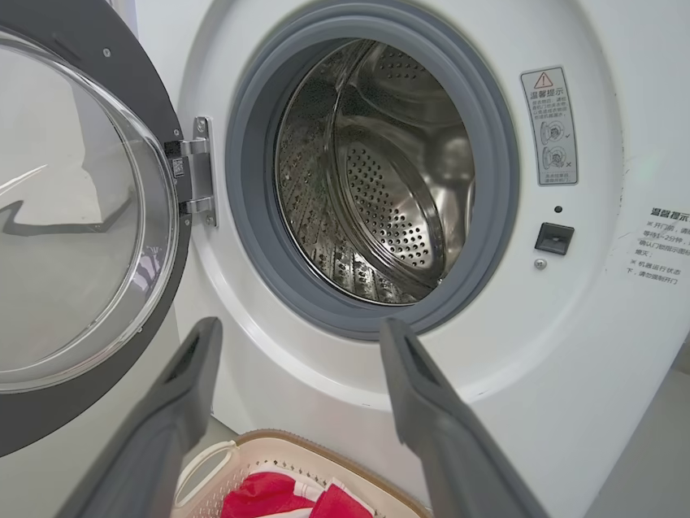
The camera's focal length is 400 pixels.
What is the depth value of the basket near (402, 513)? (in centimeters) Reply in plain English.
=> Somewhere near 45.7 cm.
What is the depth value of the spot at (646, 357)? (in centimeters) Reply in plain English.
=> Somewhere near 30.6 cm.
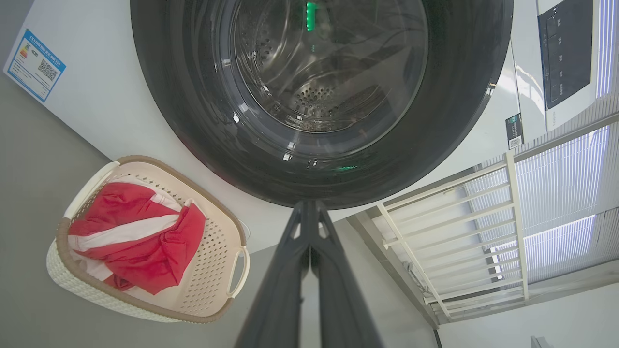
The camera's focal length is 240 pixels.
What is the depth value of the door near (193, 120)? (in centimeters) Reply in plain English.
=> Somewhere near 37.9 cm.
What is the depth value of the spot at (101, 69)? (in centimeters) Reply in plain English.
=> Somewhere near 36.2 cm.
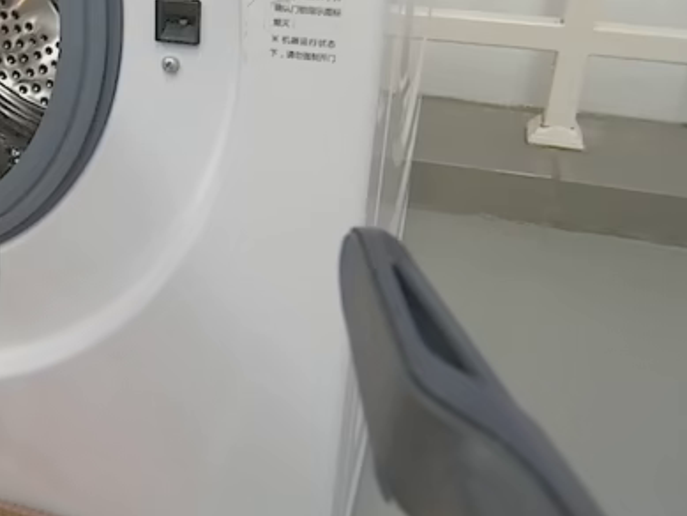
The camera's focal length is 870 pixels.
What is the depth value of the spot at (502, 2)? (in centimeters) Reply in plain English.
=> Somewhere near 120.3 cm.
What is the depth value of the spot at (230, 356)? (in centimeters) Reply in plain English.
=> Somewhere near 46.2 cm.
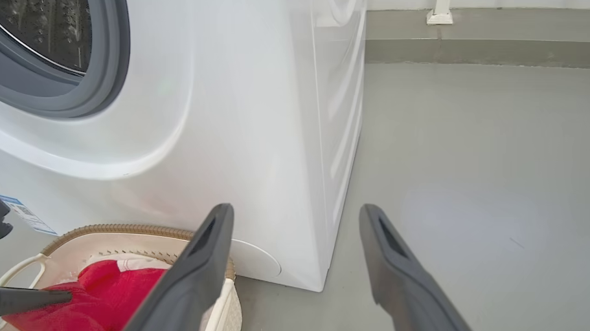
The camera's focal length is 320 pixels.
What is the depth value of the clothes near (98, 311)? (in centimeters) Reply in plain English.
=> Somewhere near 35.7 cm.
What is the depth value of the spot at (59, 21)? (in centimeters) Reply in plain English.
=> Somewhere near 49.5 cm.
